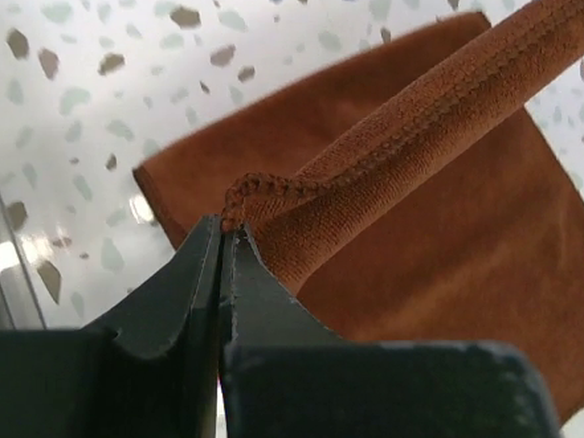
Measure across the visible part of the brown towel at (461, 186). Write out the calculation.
True size ≈ 30.0 cm
Endpoints: (397, 41), (564, 418)
Apparent size = sqrt((564 - 397)^2 + (418 - 41)^2) = 412 px
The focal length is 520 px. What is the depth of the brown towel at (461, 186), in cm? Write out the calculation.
Distance = focal length * true size / apparent size = 520 * 30.0 / 412 = 37.9 cm
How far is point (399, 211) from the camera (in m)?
0.369
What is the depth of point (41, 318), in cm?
31.1
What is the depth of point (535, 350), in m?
0.370
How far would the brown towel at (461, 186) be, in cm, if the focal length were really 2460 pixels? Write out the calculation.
Distance = focal length * true size / apparent size = 2460 * 30.0 / 412 = 179.1 cm
